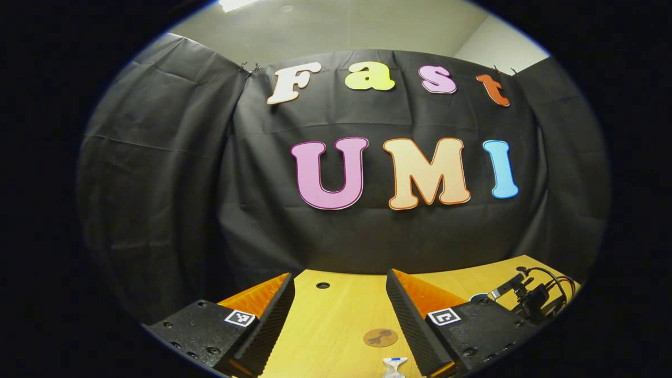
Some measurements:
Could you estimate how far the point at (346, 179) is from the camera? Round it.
About 70 cm.
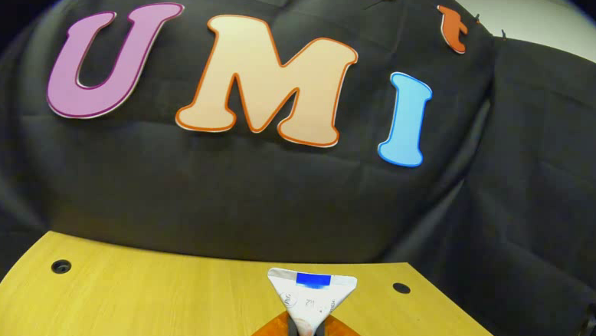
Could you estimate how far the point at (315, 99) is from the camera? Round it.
About 51 cm.
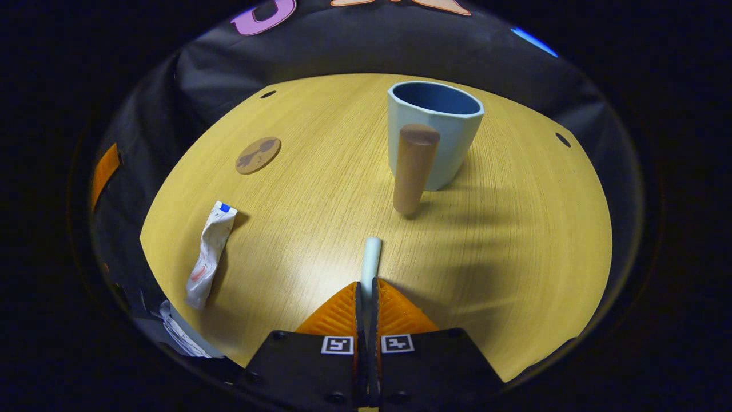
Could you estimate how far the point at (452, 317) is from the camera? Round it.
About 12 cm.
